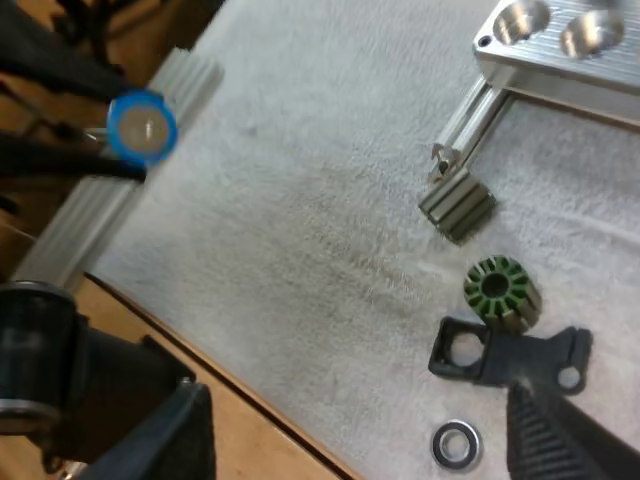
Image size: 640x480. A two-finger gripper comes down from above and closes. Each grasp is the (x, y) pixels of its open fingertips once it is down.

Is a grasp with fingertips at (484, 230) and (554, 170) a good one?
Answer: No

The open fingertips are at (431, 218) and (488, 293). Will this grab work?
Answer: No

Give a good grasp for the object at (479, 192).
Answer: [[429, 242], [494, 182]]

